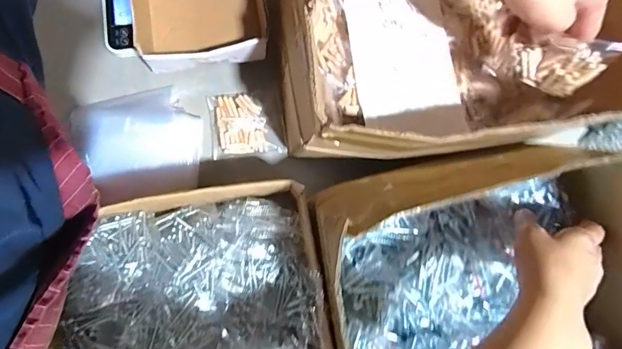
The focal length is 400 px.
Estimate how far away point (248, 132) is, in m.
0.552
